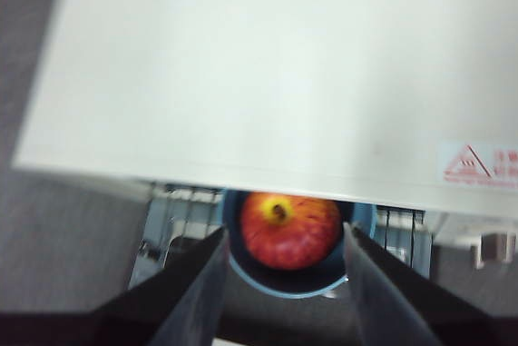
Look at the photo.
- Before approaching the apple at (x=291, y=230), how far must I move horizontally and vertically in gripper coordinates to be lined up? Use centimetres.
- 0.1 cm to the right; 7.6 cm down.
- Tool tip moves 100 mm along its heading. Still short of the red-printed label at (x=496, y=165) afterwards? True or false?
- False.
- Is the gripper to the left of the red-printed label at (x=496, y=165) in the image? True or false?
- True.
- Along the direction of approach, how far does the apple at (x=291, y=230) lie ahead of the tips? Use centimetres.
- About 12.9 cm.
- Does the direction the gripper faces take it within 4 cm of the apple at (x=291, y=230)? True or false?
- False.
